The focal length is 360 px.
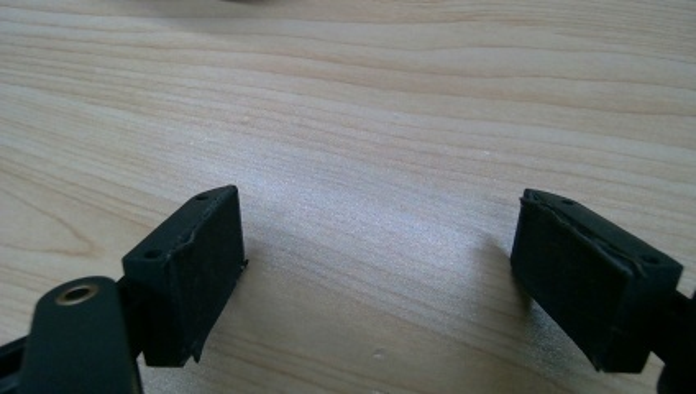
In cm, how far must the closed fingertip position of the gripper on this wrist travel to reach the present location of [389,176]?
1.4

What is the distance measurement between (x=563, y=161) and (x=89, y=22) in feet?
0.63

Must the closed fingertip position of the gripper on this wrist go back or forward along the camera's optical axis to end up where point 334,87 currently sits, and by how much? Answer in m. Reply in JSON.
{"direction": "forward", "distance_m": 0.020}

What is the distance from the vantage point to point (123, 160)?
0.12 metres

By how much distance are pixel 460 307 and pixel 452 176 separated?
41 mm

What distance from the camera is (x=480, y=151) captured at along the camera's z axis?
119mm

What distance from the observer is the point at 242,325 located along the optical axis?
0.308ft

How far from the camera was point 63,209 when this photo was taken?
109 millimetres

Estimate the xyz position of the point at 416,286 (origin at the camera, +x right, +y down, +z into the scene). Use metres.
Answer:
(0.019, 0.025, 0.099)

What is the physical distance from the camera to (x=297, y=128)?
124 mm

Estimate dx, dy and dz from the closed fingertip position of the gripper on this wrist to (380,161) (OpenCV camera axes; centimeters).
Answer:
(0.2, -1.8, 0.5)

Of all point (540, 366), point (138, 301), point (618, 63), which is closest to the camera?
point (138, 301)

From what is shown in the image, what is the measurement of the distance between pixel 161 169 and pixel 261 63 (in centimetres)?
5.6

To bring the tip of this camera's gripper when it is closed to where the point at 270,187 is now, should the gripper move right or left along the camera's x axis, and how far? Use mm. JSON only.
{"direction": "left", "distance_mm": 33}

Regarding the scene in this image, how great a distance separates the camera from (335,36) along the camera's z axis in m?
0.14

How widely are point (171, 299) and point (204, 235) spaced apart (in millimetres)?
14

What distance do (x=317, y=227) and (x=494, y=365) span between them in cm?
6.0

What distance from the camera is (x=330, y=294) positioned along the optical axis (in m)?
0.10

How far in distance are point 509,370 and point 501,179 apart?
0.184 ft

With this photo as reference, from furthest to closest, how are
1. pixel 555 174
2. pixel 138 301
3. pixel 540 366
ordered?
pixel 555 174, pixel 540 366, pixel 138 301

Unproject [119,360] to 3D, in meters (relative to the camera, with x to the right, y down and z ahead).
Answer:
(-0.030, 0.021, 0.046)

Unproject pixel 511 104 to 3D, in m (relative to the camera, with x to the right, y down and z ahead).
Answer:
(0.060, -0.034, 0.129)

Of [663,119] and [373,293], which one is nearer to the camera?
[373,293]

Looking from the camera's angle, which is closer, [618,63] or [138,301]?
[138,301]

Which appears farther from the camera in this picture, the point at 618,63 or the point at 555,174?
the point at 618,63

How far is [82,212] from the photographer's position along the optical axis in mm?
109

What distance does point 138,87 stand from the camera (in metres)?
0.13
